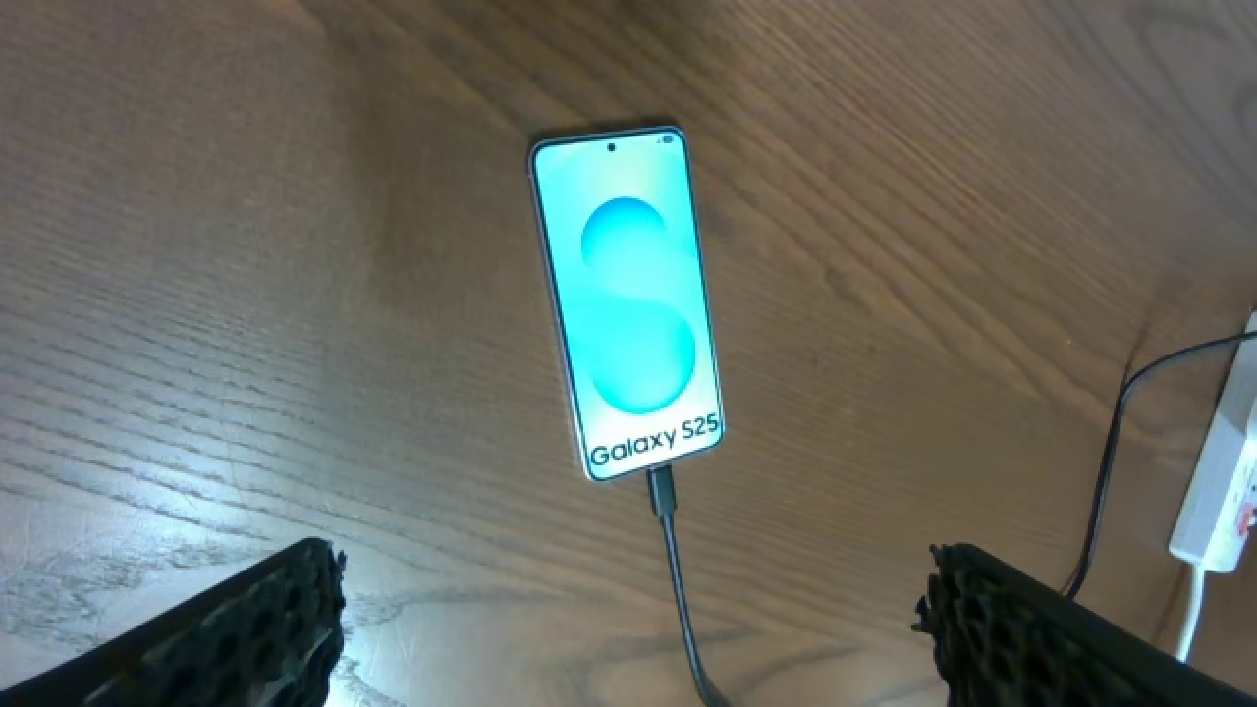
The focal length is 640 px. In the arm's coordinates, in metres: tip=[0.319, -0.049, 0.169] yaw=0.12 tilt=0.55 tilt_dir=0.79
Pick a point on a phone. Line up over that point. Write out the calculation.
Phone: at (613, 195)
Going straight down, the gripper lands at: (440, 387)
Gap right in the picture ≈ 0.070 m
Gap up in the picture ≈ 0.077 m
Picture right, in the arm's axes = (cos(yaw), sin(yaw)) = (cos(0.12), sin(0.12)) = (0.993, 0.120)
Picture up, in the arm's axes = (-sin(yaw), cos(yaw)) = (-0.120, 0.993)
Move = gap right × picture right + gap up × picture up = 0.070 × (0.993, 0.120) + 0.077 × (-0.120, 0.993) = (0.060, 0.085) m
New position = tip + move = (0.319, -0.049) + (0.060, 0.085) = (0.379, 0.036) m
Distance to move = √(0.060² + 0.085²) = 0.104 m
Lined up to begin with (within 0.02 m)? 0.104 ≥ 0.02, so no
